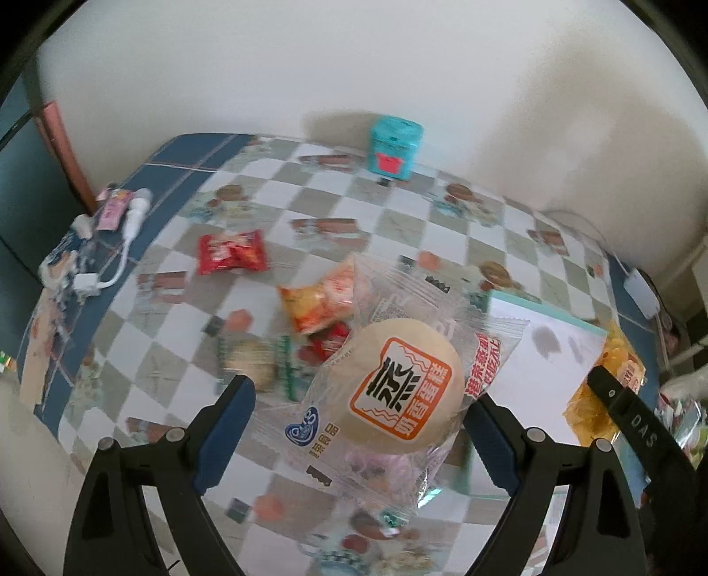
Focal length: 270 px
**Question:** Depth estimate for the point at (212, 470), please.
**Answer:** The camera is 6.4 cm from the point at (212, 470).

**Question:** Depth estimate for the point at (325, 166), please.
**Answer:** The camera is 43.1 cm from the point at (325, 166).

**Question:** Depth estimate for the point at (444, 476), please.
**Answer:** The camera is 22.2 cm from the point at (444, 476).

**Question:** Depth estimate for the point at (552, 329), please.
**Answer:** The camera is 30.4 cm from the point at (552, 329).

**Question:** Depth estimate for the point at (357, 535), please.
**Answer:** The camera is 18.9 cm from the point at (357, 535).

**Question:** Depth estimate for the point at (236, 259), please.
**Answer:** The camera is 29.5 cm from the point at (236, 259).

